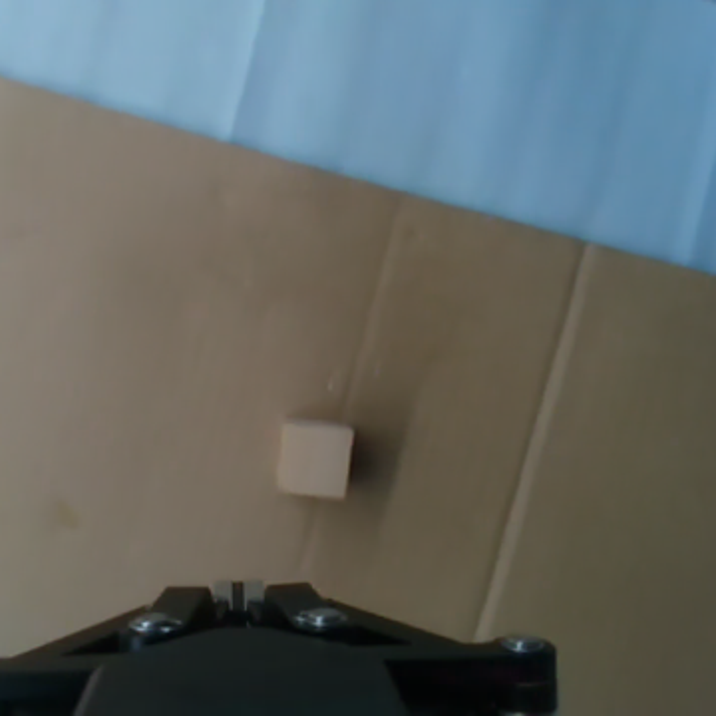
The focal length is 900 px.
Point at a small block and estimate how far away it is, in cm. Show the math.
Location: (313, 474)
Opposite edges: (309, 496), (319, 423)
Apparent size = √((319 − 309)² + (496 − 423)²) = 74 px
Real size ≈ 3.2 cm
Distance = focal length × real size / apparent size = 900 × 3.2 / 74 = 38.9 cm
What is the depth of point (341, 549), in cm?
41.6
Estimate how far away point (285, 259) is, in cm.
41.5
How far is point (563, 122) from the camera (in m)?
0.417
